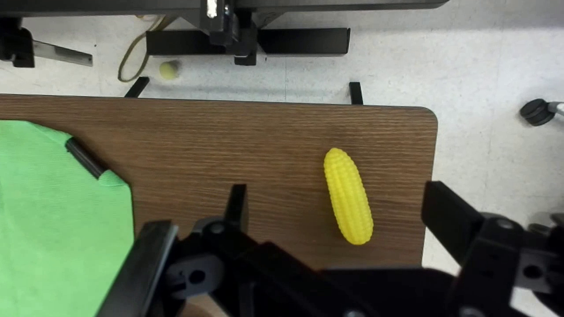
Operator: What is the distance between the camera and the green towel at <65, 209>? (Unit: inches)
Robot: 13.6
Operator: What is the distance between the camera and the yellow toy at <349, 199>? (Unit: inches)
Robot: 11.6
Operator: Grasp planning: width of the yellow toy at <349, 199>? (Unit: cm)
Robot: 3.2
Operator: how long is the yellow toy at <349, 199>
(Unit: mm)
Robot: 96
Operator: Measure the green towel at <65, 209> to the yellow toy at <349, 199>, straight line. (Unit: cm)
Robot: 29.7
